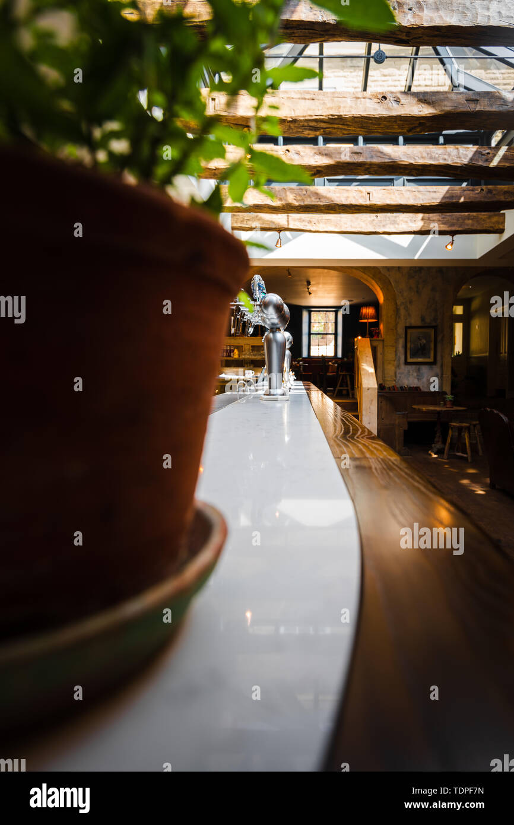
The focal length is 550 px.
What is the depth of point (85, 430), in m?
0.570
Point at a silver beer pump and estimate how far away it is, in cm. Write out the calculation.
Position in the image: (274, 334)
Edge pixels: (256, 275), (281, 399)
Apparent size = √((281 - 256)² + (399 - 275)²) = 126 px
Actual size ≈ 40.0 cm
Depth = focal length · actual size / apparent size = 550 · 40.0 / 126 = 174.6 cm
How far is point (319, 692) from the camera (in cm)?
57.5
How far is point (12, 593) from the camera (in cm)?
56.6
